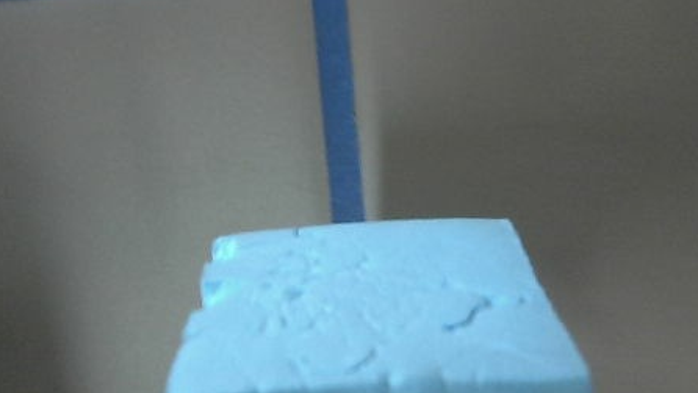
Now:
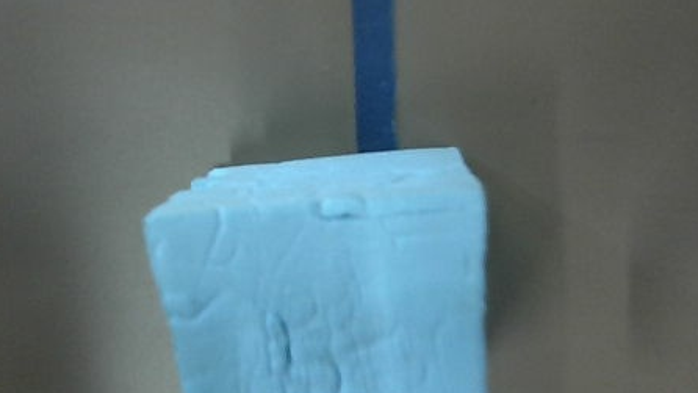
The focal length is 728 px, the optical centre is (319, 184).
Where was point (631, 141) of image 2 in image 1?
[552, 125]
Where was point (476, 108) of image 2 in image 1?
[418, 100]
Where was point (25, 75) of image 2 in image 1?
[65, 82]
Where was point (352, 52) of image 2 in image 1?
[315, 55]
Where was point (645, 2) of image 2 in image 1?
[557, 4]
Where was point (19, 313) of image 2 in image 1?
[66, 272]
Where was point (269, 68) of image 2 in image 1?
[249, 70]
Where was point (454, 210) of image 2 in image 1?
moved
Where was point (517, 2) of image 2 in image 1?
[447, 9]
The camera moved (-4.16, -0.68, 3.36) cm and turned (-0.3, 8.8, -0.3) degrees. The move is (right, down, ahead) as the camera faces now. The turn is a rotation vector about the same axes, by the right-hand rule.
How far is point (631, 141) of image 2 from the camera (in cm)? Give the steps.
In image 1: (552, 125)
Lens distortion: small
Without the rotation = (552, 125) rotated by (0.3, -8.8, 0.3) degrees = (434, 124)
Shift in x = 434 - 631 = -197 px
Pixels from centre = 434 - 319 = 115 px
Depth = (focal length * move right - pixels from centre * move ahead) / shift = (728 * (-4.16) - 115 * 3.36) / (-197) = (-3028.48 - 386.4) / (-197) = -3414.88 / (-197) = 17.3 cm
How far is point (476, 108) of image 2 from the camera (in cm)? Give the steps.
In image 1: (418, 100)
Lens distortion: small
Without the rotation = (418, 100) rotated by (0.3, -8.8, 0.3) degrees = (306, 97)
Shift in x = 306 - 476 = -170 px
Pixels from centre = 306 - 319 = -13 px
Depth = (focal length * move right - pixels from centre * move ahead) / shift = (728 * (-4.16) - (-13) * 3.36) / (-170) = (-3028.48 - (-43.68)) / (-170) = -2984.8 / (-170) = 17.6 cm
